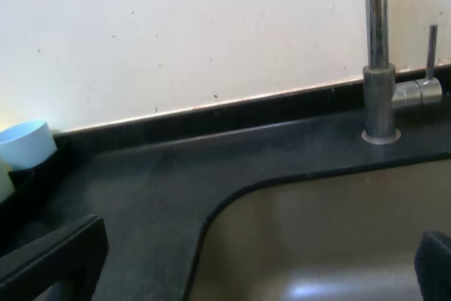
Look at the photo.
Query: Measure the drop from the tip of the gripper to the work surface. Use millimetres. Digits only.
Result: 155
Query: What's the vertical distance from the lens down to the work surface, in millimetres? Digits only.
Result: 230
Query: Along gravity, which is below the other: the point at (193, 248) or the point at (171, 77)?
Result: point at (193, 248)
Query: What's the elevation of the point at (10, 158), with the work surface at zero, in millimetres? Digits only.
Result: 56
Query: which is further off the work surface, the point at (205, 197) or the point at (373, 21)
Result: point at (373, 21)
